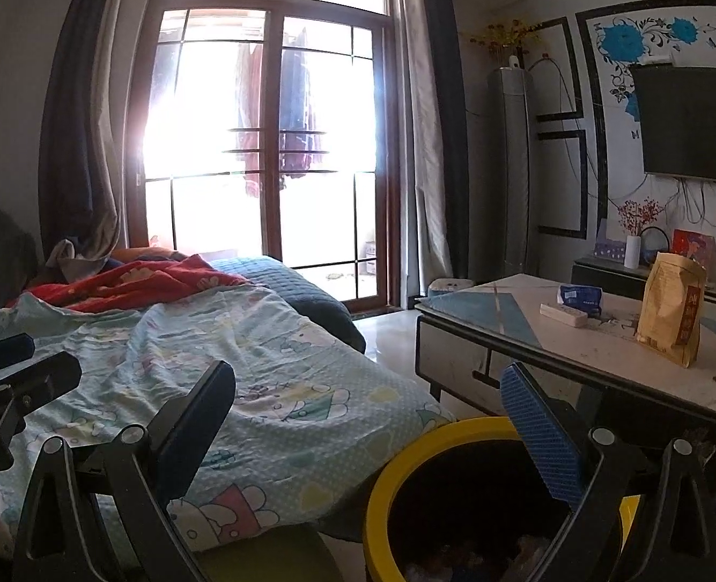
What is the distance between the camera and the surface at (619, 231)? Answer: 1.68m
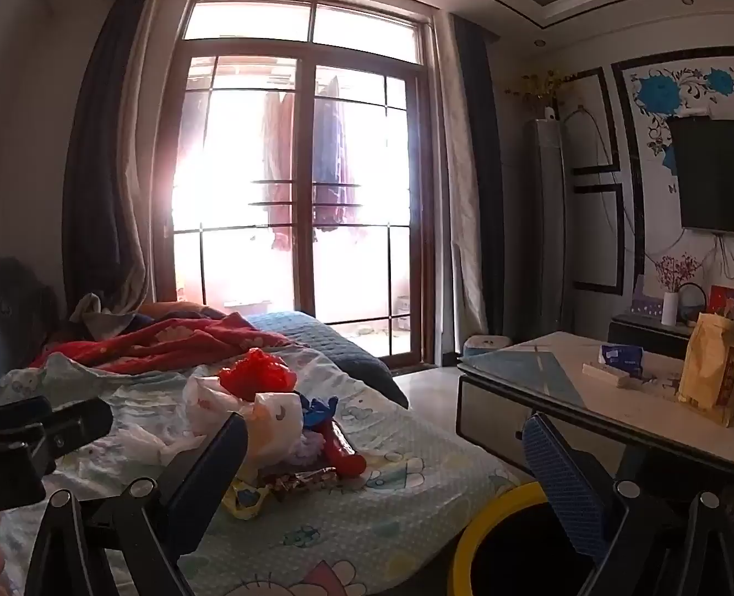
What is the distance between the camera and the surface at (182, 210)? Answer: 1.64m
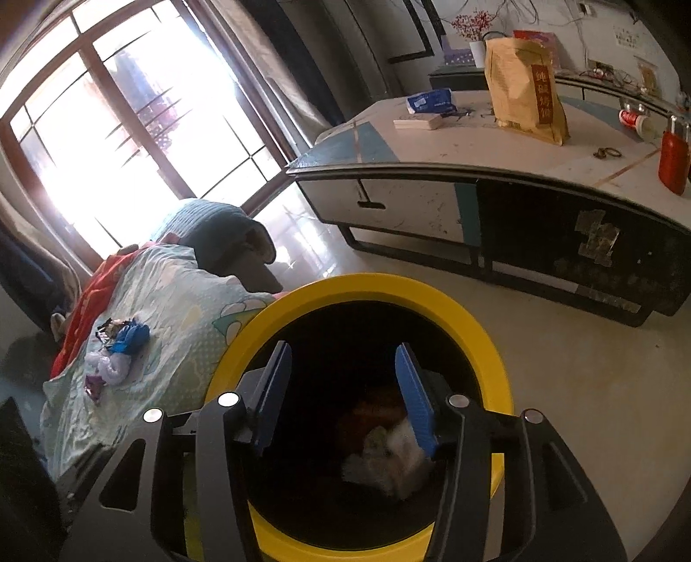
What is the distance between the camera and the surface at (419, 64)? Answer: 1.54m
